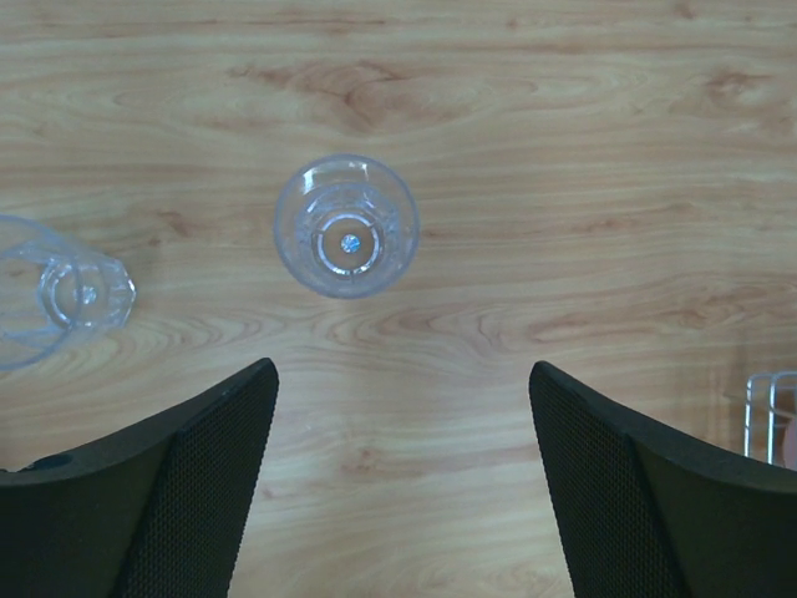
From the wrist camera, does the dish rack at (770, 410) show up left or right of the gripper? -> Right
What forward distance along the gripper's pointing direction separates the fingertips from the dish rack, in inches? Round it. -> About 4 inches
